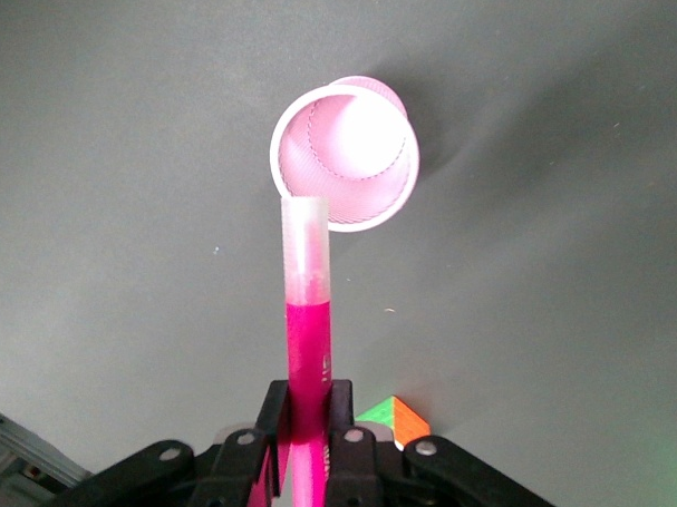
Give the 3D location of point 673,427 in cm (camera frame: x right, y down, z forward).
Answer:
(34.8, 18.1, 44.3)

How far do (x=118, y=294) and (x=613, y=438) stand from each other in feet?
1.811

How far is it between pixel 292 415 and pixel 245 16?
0.291 metres

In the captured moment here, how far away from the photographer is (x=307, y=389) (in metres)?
0.142

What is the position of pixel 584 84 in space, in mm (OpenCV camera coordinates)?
(178, -122, 311)

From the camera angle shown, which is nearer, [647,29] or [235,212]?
[647,29]

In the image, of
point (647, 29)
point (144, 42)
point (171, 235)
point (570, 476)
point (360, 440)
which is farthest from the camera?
point (570, 476)

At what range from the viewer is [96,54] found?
0.343m

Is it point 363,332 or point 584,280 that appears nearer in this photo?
point 584,280

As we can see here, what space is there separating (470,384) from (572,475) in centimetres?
18.5

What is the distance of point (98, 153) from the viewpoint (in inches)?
15.02

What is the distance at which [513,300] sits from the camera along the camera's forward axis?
39.8cm

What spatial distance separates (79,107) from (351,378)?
0.362 metres

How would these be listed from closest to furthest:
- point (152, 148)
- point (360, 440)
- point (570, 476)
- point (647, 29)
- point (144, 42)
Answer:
point (360, 440)
point (647, 29)
point (144, 42)
point (152, 148)
point (570, 476)

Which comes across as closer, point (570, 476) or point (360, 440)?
point (360, 440)

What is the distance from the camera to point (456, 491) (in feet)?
0.308

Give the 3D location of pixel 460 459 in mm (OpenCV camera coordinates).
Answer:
(30, 51, 104)

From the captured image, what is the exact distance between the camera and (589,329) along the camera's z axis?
0.402m

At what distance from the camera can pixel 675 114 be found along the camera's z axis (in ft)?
1.026

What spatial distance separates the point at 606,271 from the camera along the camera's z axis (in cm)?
37.3

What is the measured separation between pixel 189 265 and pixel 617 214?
38.4cm

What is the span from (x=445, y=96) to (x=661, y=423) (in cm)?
40.8

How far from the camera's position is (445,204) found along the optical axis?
0.365 metres
